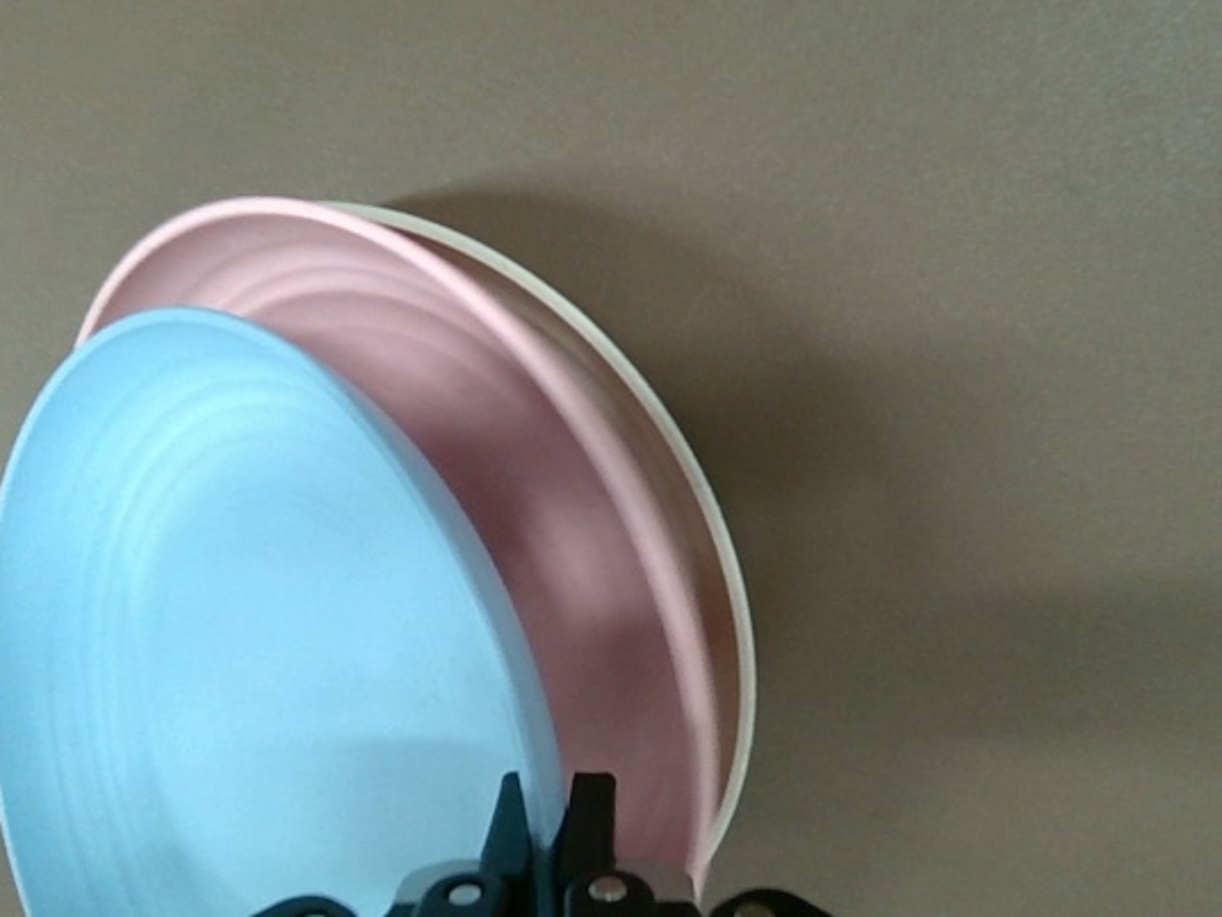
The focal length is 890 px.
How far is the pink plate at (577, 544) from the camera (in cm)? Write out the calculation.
Actual size ≈ 17.3 cm
Opposite edges: (205, 205), (752, 732)
Size in the image = √((752 - 205)² + (732 - 205)²) = 760 px
Depth = focal length · actual size / size in the image = 890 · 17.3 / 760 = 20.3 cm
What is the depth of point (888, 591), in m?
0.191
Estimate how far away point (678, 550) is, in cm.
18.2
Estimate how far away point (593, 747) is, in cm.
19.1
